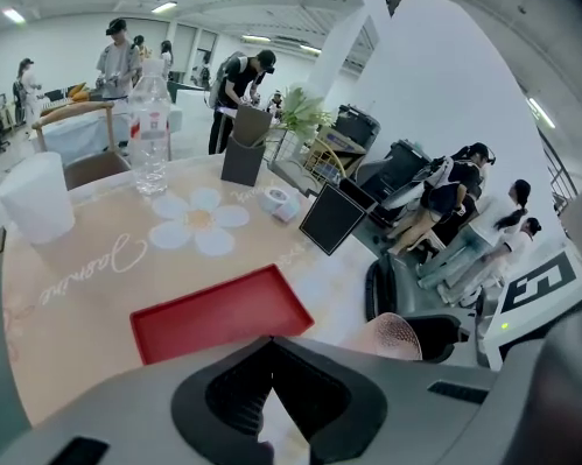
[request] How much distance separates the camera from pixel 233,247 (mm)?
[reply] The camera is separated from pixel 233,247 by 262 mm.
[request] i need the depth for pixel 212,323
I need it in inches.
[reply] Relative to the camera, pixel 212,323 sits at a depth of 6.7 in.
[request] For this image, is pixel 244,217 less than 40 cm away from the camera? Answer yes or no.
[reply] Yes.
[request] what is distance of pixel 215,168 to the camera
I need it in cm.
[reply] The camera is separated from pixel 215,168 by 40.0 cm.
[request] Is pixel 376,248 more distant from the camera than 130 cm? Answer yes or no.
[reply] Yes.
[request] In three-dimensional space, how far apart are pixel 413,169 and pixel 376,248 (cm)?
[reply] The actual distance between pixel 413,169 and pixel 376,248 is close to 108.5 cm.
